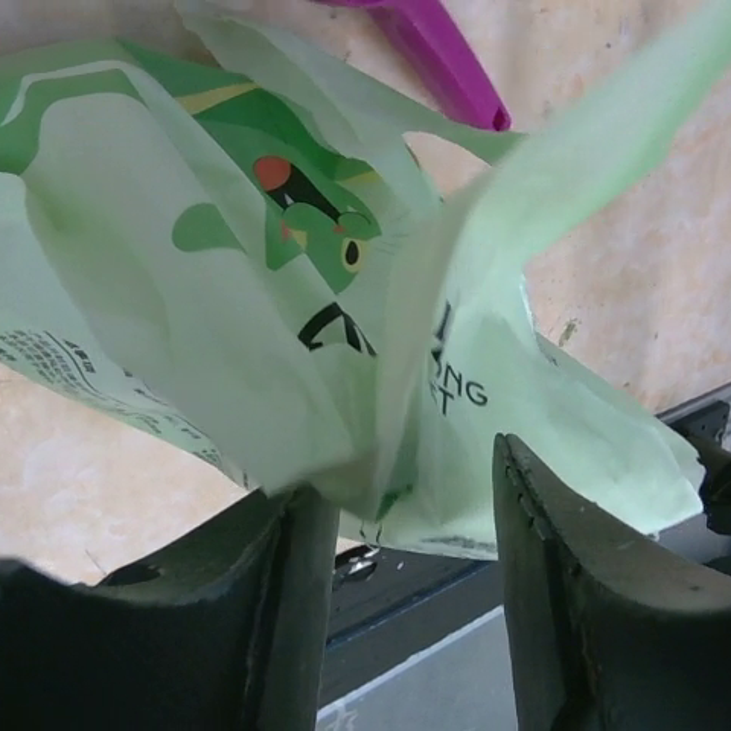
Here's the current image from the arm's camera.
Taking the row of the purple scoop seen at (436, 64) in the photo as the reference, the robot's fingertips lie below it.
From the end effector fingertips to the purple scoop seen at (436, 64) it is 22.0 centimeters.
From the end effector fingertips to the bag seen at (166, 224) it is 7.4 centimeters.
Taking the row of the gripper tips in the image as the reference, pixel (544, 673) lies below it.
